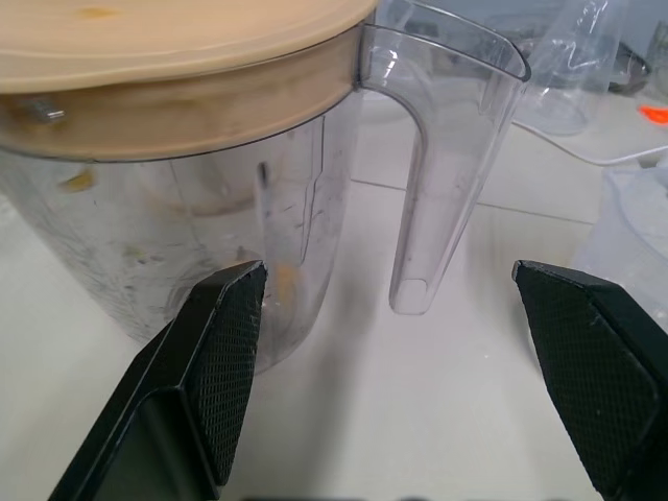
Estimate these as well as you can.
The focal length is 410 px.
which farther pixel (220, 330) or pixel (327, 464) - Pixel (327, 464).
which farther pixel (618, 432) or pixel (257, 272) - Pixel (257, 272).
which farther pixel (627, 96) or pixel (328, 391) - Pixel (627, 96).
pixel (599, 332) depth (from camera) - 6.9 cm.
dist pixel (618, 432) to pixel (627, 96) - 57.2 cm.
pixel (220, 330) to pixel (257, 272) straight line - 2.6 cm.
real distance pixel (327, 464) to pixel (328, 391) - 3.4 cm.
